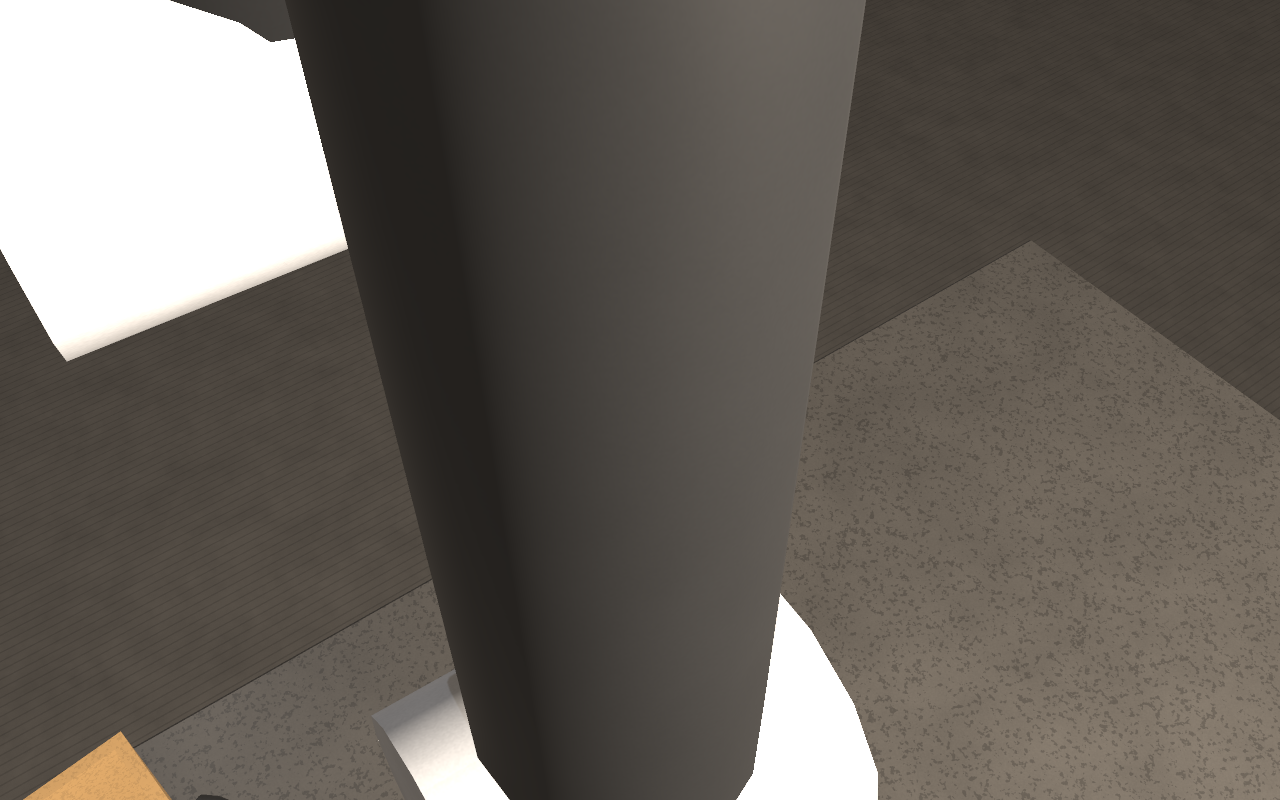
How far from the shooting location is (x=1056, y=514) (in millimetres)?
565

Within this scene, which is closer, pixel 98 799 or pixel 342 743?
pixel 98 799

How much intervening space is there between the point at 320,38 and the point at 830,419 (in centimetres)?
50.4

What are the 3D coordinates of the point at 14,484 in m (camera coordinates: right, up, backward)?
(-0.856, -0.116, -1.627)

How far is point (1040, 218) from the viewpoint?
1991 mm

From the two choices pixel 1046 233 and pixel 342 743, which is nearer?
pixel 342 743

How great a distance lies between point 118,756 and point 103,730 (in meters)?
1.111

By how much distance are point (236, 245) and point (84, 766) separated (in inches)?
12.19

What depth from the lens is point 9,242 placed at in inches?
5.69

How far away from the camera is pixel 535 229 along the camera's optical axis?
0.120 metres

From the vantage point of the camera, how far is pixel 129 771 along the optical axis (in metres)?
0.422

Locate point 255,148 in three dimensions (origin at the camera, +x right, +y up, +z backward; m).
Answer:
(-0.050, 0.033, -0.155)

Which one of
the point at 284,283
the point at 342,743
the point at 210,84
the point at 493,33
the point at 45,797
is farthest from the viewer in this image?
the point at 284,283

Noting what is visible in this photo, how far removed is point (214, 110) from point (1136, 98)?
234.2cm

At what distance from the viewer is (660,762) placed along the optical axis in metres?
0.215

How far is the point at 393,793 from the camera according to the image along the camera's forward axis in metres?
0.476

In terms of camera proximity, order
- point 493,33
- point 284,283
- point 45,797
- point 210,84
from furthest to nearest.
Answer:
point 284,283
point 45,797
point 210,84
point 493,33

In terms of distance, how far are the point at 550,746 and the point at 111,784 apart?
278mm

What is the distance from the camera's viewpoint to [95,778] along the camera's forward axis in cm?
41.1

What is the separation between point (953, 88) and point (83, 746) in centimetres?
179.6

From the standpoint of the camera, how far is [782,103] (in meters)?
0.117

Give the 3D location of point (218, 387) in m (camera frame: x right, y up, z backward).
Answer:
(-0.618, 0.018, -1.743)
